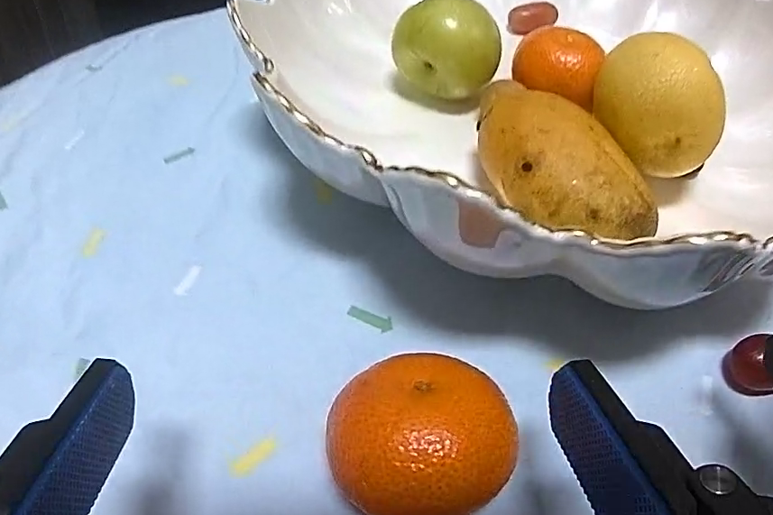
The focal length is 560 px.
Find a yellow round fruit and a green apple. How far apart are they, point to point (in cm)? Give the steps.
Yellow round fruit: pixel (659, 96), depth ≈ 16.5 cm
Green apple: pixel (444, 40), depth ≈ 21.8 cm
Gap across the image ≈ 7.4 cm
Depth gap = 21.8 - 16.5 = 5.3 cm
Straight-line distance = sqrt(gap across the image^2 + depth gap^2) = sqrt(7.4^2 + 5.3^2) = 9.1 cm
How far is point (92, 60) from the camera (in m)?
0.311
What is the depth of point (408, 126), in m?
0.234
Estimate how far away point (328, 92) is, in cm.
22.4
